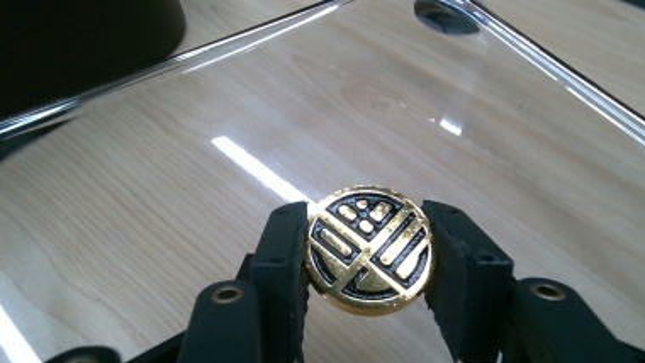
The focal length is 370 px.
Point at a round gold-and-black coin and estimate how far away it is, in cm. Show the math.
Position in the image: (369, 251)
Edges: (370, 187), (370, 314)
Span in pixels = 314 − 187 = 127 px
True span ≈ 3.2 cm
Distance = focal length × true span ÷ span in pixels = 370 × 3.2 ÷ 127 = 9.3 cm
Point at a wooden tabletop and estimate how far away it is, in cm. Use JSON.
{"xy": [75, 221], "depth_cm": 16.6}
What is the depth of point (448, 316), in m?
0.081
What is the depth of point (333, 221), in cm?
9.3
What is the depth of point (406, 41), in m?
0.226
